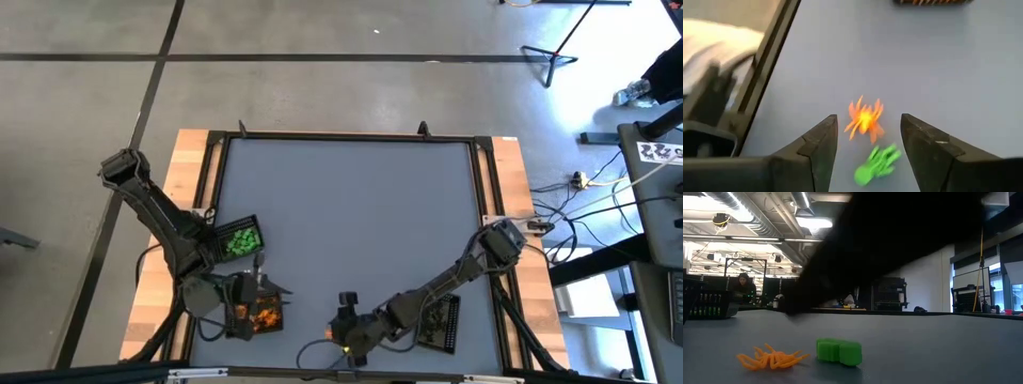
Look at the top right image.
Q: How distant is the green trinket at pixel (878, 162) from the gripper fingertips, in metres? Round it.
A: About 0.03 m.
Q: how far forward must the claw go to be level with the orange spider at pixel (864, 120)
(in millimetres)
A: About 26 mm.
